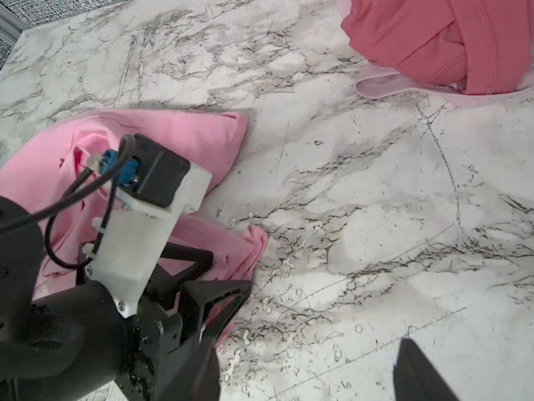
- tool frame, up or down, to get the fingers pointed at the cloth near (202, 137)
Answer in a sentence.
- It's down in the gripper's frame.
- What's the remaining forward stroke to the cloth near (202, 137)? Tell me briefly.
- 268 millimeters ahead.
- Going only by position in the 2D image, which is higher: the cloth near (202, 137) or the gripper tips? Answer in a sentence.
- The cloth near (202, 137) is higher in the 2D image.
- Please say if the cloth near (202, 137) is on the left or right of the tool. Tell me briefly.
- Left for the cloth near (202, 137).
